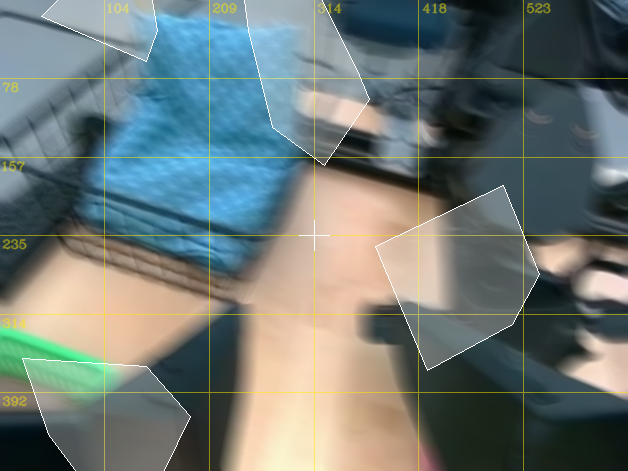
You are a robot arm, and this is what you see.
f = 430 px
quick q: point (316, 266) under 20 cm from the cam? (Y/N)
N
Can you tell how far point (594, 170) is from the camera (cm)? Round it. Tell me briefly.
22 cm from the camera.
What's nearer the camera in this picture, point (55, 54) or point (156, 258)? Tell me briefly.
Point (156, 258) is the nearer one.
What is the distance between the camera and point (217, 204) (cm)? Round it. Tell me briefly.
I'd estimate 41 cm.
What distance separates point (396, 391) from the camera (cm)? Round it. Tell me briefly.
Looks like 35 cm.
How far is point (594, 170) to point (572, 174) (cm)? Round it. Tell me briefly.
They're about 1 cm apart.
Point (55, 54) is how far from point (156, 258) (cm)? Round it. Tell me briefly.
About 241 cm.
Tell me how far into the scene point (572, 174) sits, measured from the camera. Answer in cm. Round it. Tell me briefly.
About 22 cm from the camera.
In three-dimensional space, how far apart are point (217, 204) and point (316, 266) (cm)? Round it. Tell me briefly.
Close to 12 cm.
